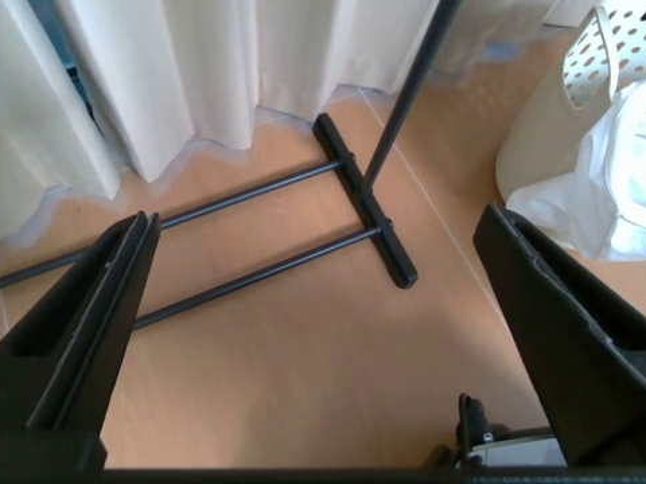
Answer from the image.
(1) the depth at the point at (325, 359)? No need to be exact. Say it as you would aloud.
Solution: seven hundred eighty-one millimetres
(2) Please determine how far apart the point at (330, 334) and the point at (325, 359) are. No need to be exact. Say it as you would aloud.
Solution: forty-seven millimetres
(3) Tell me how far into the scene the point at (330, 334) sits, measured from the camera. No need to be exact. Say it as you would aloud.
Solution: eight hundred one millimetres
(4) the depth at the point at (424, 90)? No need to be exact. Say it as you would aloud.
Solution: one thousand sixty-six millimetres
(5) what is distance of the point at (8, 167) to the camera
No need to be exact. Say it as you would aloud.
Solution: six hundred ninety-one millimetres
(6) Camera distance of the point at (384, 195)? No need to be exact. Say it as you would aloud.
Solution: nine hundred thirty-two millimetres
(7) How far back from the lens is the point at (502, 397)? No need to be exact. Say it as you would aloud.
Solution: seven hundred ninety-eight millimetres
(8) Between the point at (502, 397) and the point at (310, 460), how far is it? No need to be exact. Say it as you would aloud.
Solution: three hundred fifty-six millimetres
